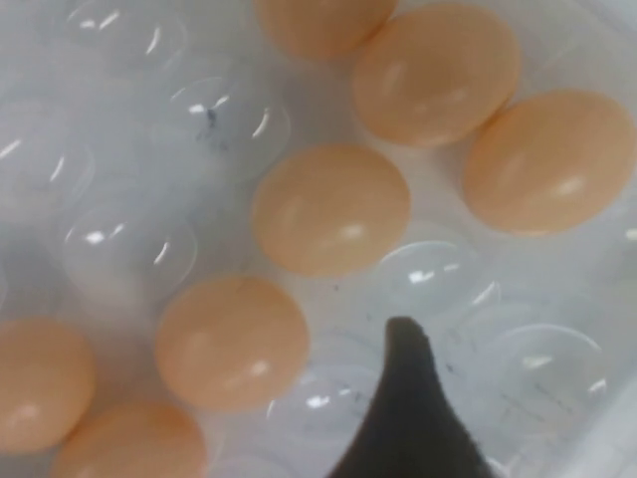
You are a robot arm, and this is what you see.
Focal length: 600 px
Has the spot at (37, 335) got more than 92 mm of space between it and the camera? Reply YES or NO.
YES
is the spot at (250, 228) closer than 400 mm to the camera
Reply YES or NO.
YES
Would you say the spot at (627, 145) lies more than 300 mm from where the camera is? Reply YES or NO.
NO
What's the distance from my viewpoint to the spot at (415, 235)? In millimeters, please. Leave out the unit.
221
